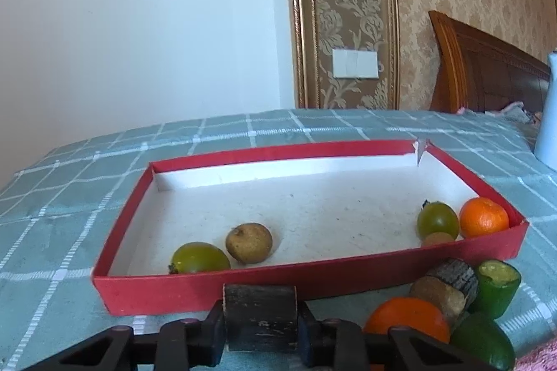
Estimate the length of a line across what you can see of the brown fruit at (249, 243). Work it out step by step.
Real size ≈ 3.1 cm
Edge pixels: (225, 243), (272, 243)
Size in pixels = 272 − 225 = 47 px
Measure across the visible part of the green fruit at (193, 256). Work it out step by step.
Real size ≈ 3.2 cm
Edge pixels: (171, 259), (224, 254)
Size in pixels = √((224 − 171)² + (259 − 254)²) = 53 px
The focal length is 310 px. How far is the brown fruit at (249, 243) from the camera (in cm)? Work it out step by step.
Depth = focal length × real size / size in pixels = 310 × 3.1 / 47 = 20.4 cm
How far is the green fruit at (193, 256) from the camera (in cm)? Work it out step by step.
Depth = focal length × real size / size in pixels = 310 × 3.2 / 53 = 18.7 cm
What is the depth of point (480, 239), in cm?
16.9
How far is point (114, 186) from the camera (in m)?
0.36
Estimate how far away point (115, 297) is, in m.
0.17
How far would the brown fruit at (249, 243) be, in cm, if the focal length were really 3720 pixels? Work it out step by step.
Depth = focal length × real size / size in pixels = 3720 × 3.1 / 47 = 245.4 cm
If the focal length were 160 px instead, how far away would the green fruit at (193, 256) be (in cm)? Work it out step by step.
Depth = focal length × real size / size in pixels = 160 × 3.2 / 53 = 9.7 cm
